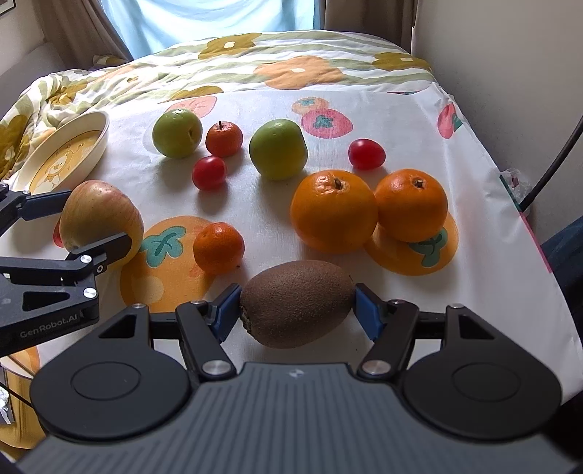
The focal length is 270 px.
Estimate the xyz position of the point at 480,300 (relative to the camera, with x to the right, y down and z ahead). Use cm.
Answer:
(13.0, 5.2, 15.3)

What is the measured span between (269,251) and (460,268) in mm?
149

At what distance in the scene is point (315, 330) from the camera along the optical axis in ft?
0.393

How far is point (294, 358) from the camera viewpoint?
6.10 inches

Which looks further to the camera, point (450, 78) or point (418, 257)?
point (450, 78)

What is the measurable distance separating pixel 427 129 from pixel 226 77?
715 millimetres

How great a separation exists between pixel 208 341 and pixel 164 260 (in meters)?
0.151

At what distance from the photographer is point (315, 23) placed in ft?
3.925

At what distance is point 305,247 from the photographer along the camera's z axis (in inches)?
7.91

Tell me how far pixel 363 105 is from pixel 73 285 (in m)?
0.347

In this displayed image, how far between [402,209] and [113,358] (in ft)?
0.584

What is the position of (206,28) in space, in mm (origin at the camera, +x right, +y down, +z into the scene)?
(-515, -1142, 1205)

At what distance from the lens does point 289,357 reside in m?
0.155

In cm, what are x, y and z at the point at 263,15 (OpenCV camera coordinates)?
(-17.8, -118.3, 118.3)

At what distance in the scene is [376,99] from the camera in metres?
0.325

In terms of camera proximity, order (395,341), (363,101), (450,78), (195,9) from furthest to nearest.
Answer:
1. (195,9)
2. (450,78)
3. (363,101)
4. (395,341)

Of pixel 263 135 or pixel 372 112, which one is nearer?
pixel 263 135

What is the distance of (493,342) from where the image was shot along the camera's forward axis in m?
0.056

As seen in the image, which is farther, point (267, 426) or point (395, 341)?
point (395, 341)

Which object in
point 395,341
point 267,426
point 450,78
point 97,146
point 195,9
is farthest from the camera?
point 195,9

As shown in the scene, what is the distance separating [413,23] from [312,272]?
148.3 cm

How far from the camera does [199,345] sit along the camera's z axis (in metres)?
0.067

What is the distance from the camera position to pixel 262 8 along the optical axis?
114.8cm
